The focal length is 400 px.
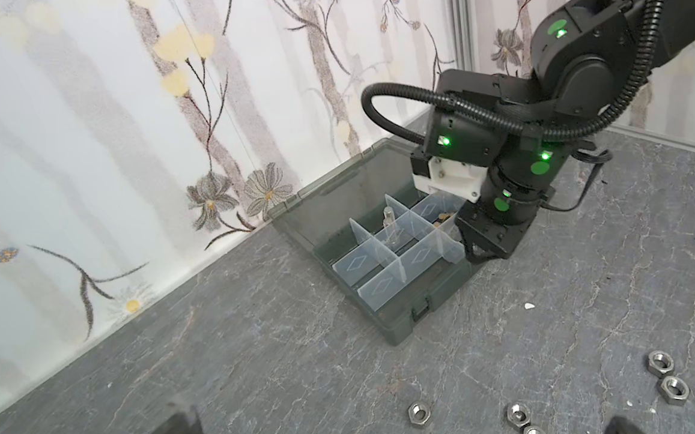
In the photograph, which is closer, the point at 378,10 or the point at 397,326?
the point at 397,326

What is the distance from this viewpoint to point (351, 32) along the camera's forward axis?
32.44 inches

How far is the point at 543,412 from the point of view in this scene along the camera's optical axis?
1.359 ft

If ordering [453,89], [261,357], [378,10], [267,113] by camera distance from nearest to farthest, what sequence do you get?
[453,89], [261,357], [267,113], [378,10]

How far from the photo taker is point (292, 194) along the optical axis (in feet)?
2.827

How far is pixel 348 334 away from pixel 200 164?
390 millimetres

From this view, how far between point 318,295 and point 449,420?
0.860 feet

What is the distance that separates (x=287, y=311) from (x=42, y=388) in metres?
0.368

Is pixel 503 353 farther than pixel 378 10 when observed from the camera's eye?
No

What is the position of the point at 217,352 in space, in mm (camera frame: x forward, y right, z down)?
(607, -179, 180)

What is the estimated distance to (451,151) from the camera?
324 millimetres

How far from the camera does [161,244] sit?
0.742 meters

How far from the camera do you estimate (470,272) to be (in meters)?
0.562

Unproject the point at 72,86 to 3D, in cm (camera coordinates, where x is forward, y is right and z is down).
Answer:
(59.6, -37.0, -16.9)

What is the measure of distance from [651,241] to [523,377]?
0.903 ft

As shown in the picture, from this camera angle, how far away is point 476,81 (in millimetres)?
317

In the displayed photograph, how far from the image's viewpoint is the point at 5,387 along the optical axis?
676 mm

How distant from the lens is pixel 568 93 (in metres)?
0.254

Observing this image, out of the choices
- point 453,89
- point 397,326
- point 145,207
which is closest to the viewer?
point 453,89

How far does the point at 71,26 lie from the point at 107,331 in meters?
0.428

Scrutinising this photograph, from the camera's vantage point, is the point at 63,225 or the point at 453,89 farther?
the point at 63,225

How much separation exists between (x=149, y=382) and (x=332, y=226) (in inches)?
13.42

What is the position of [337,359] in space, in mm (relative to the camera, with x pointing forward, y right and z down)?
(538, -8, 173)
